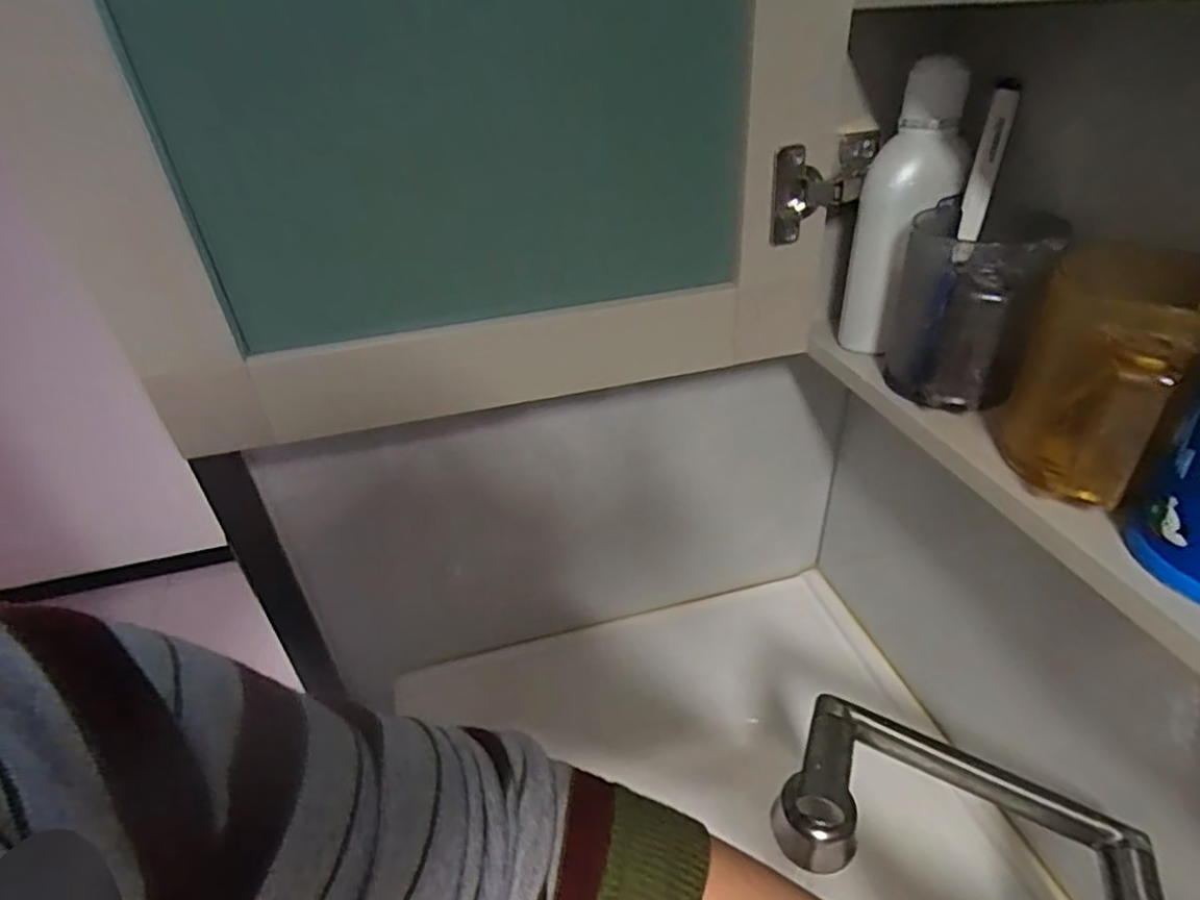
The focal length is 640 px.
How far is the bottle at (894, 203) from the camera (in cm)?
42.2
